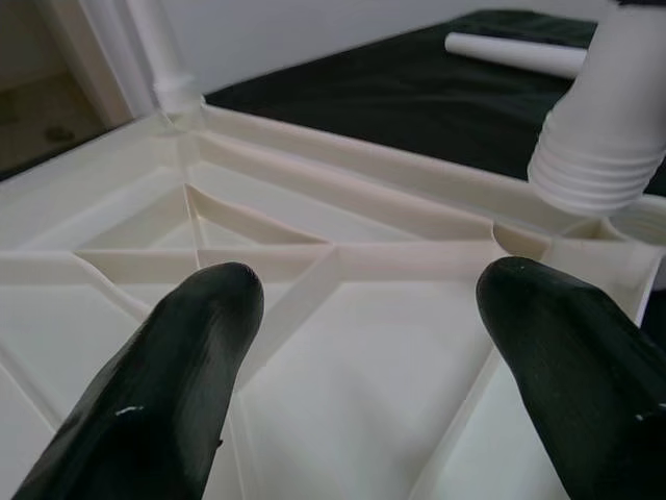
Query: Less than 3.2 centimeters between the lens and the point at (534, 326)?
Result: no
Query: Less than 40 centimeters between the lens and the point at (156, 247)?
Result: yes
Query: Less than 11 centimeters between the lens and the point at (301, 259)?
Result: no
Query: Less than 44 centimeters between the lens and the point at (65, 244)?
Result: yes
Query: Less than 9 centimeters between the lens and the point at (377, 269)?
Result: no
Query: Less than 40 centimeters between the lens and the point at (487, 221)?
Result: yes
